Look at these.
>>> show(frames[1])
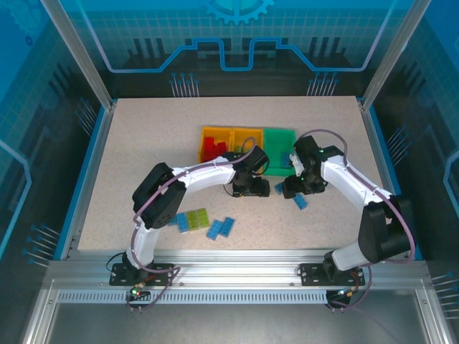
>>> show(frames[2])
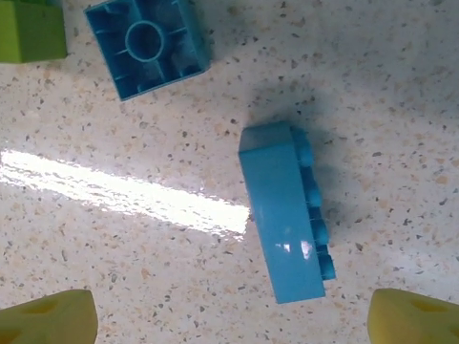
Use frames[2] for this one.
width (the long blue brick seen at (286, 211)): 1 inch
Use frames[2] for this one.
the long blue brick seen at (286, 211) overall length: 3 inches
